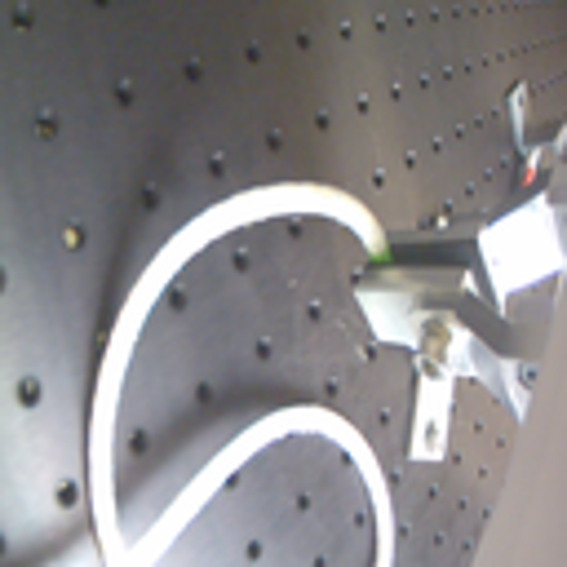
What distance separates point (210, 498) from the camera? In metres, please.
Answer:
The depth is 0.14m.
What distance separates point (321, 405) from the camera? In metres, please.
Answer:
The depth is 0.17m.
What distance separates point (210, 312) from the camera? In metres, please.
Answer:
The depth is 0.14m.
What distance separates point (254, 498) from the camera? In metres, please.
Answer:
The depth is 0.15m.
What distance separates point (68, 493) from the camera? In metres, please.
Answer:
The depth is 0.12m.
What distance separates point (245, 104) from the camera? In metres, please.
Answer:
The depth is 0.15m.
